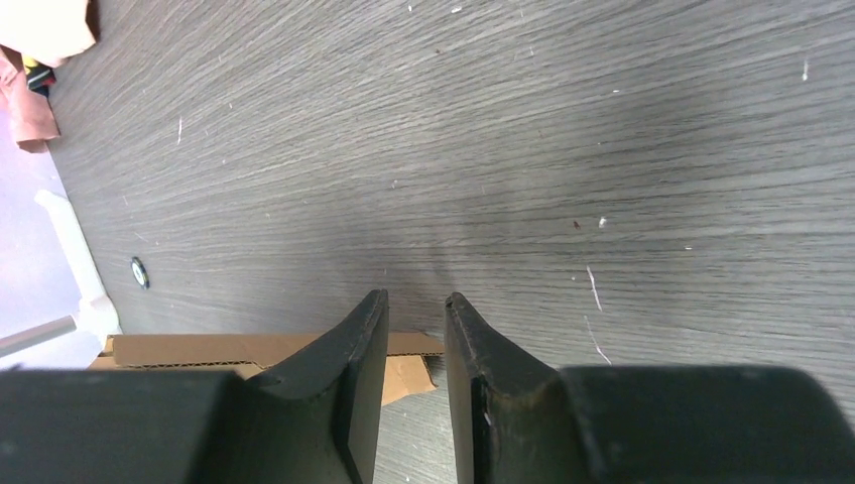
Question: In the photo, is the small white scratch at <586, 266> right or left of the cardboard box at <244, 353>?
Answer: Right

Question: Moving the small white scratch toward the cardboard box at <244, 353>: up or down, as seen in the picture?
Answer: Down

